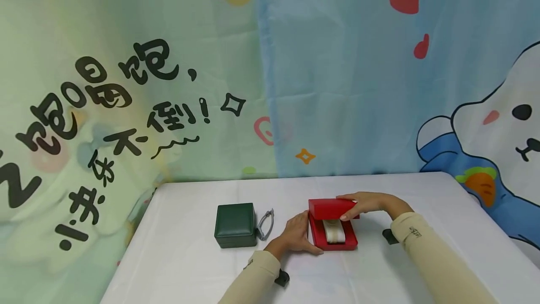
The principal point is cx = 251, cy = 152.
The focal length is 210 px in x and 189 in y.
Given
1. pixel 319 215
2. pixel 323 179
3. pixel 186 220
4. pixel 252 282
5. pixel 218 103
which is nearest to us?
pixel 252 282

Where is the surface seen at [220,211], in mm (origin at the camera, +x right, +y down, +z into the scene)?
(-88, 185, 605)

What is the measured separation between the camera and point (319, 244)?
544 millimetres

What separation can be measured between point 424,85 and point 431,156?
322 millimetres

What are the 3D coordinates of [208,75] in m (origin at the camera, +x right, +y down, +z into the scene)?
(-0.107, -0.206, 0.522)

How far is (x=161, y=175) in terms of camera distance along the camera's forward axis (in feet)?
2.523

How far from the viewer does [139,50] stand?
0.492 metres

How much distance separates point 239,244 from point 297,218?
0.577ft

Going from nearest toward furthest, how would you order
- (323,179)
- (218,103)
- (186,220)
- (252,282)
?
(252,282) < (218,103) < (186,220) < (323,179)

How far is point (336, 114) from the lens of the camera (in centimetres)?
56.4

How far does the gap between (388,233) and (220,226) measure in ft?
1.279

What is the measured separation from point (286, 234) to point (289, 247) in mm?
36

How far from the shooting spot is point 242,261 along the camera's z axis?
0.562 m

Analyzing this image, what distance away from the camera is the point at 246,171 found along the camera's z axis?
2.533ft

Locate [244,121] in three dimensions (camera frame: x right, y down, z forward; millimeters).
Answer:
(-22, -99, 624)

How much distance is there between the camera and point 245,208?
1.991ft

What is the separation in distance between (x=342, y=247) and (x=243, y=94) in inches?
19.50

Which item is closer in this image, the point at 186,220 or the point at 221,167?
the point at 186,220

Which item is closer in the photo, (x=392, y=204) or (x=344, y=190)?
(x=392, y=204)

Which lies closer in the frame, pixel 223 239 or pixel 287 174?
pixel 223 239

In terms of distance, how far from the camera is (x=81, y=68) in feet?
1.543

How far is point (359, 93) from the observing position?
0.503m

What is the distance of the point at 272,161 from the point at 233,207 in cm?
21.9
